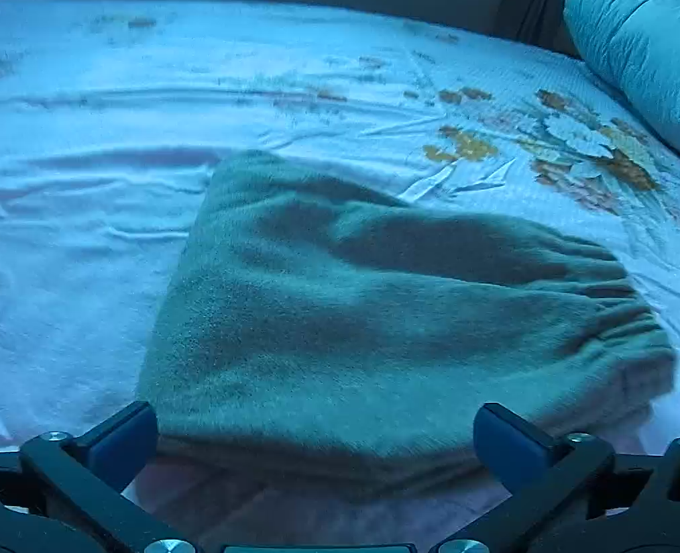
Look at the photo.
the flowered bed sheet at (49, 146) depth: 44.5 centimeters
range to the point at (484, 382): 26.6 centimeters
more distant of the point at (198, 23) / the point at (472, 158): the point at (198, 23)
proximity winner the point at (500, 32) vs the point at (507, 333): the point at (507, 333)
the point at (13, 502)/the point at (182, 328) farther from lens: the point at (182, 328)
the flowered bed sheet at (49, 146) to the point at (198, 23) straight line: 53.1 centimeters
Distance (the point at (507, 333), the point at (484, 382)): 4.2 centimeters
